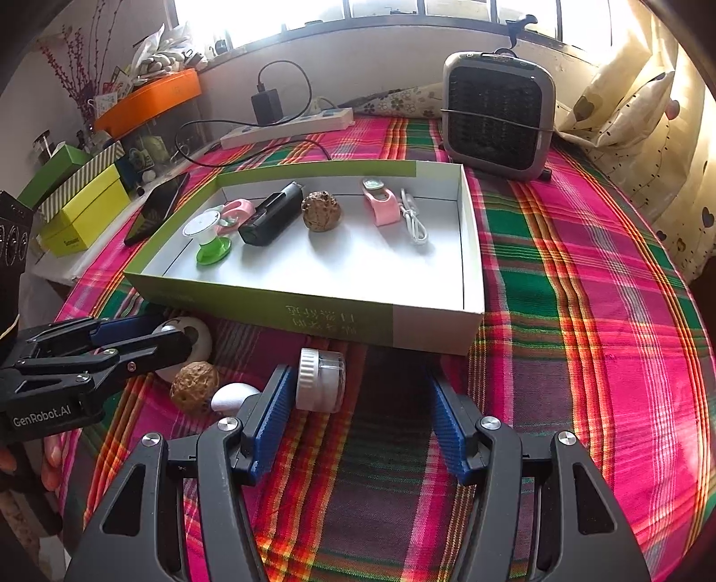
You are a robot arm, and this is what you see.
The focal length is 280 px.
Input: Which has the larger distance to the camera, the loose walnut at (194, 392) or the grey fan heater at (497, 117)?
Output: grey fan heater
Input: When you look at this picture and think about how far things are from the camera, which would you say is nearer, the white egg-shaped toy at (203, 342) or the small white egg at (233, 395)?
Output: small white egg
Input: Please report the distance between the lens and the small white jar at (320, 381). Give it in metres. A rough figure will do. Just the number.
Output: 0.10
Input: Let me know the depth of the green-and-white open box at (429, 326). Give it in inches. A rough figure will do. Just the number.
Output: 5
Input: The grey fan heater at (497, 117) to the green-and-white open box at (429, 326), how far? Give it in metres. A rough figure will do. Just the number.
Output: 0.23
